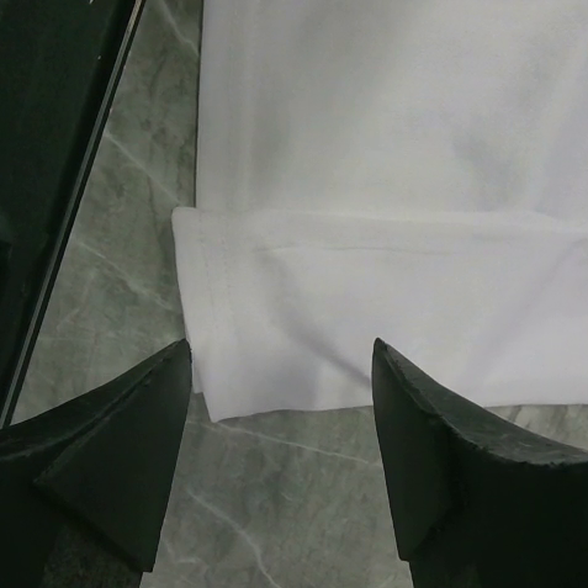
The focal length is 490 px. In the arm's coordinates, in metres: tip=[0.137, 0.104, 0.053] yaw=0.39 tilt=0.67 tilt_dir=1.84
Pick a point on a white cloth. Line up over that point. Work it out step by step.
White cloth: pixel (440, 178)
Spot straight below the gripper: (272, 314)
Error right in the image ≈ 0.067 m
Error up in the image ≈ 0.053 m
Image right, in the arm's axes = (cos(yaw), sin(yaw)) = (cos(0.39), sin(0.39)) = (0.925, 0.380)
Image up, in the arm's axes = (-sin(yaw), cos(yaw)) = (-0.380, 0.925)
Move = error right × image right + error up × image up = 0.067 × (0.925, 0.380) + 0.053 × (-0.380, 0.925) = (0.042, 0.074) m
Goal = tip + move = (0.137, 0.104) + (0.042, 0.074) = (0.179, 0.178) m
Length of the move = √(0.042² + 0.074²) = 0.085 m
Lined up before the move (within 0.02 m)? 0.085 ≥ 0.02, so no
